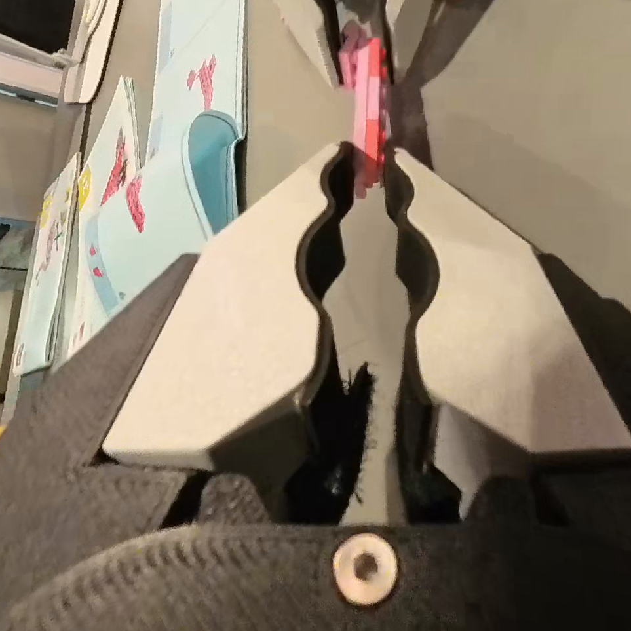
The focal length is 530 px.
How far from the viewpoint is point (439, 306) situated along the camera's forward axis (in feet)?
0.28

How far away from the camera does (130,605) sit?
0.06 metres

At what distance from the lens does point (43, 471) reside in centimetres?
7.1

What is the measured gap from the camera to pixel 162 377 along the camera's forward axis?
79 millimetres

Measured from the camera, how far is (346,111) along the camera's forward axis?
18.8cm

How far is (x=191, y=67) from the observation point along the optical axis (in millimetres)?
309

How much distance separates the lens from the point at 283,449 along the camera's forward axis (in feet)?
0.24

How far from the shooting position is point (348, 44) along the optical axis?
0.15 meters
